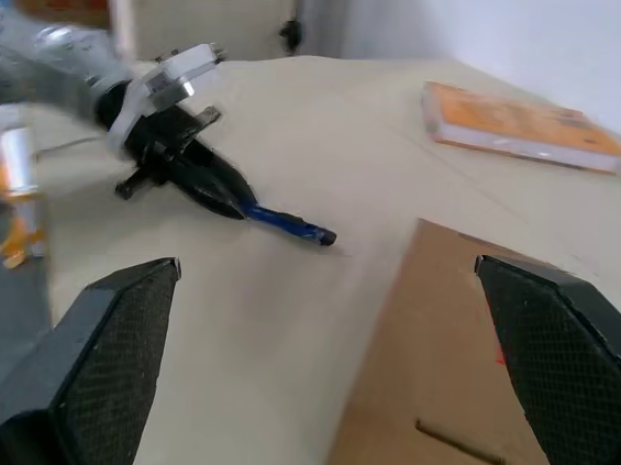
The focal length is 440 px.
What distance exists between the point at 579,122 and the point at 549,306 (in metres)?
0.64

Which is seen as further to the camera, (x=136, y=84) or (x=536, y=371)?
(x=136, y=84)

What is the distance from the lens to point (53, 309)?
26.2 cm

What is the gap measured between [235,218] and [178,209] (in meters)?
0.05

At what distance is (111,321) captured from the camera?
0.220 ft

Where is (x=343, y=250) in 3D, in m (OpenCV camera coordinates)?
(0.025, 0.013, 0.332)

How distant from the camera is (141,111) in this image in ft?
0.98

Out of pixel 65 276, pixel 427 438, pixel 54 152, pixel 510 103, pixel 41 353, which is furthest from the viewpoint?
pixel 510 103

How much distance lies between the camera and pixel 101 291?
7.4cm

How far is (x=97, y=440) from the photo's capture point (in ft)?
0.20

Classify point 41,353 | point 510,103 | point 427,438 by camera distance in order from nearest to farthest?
point 41,353 → point 427,438 → point 510,103

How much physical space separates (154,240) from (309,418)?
0.18m

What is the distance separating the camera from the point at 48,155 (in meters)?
0.40

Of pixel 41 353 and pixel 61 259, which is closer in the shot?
pixel 41 353

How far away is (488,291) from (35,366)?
89mm

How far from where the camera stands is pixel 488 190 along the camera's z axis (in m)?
0.45

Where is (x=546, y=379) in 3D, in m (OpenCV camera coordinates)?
(0.041, 0.025, 0.074)

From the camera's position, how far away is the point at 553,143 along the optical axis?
0.53m

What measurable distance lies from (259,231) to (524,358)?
271 millimetres

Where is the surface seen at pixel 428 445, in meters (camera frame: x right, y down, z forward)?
(0.048, 0.087, 0.176)

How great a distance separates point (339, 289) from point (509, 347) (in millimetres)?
211

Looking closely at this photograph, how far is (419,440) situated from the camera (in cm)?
17.9
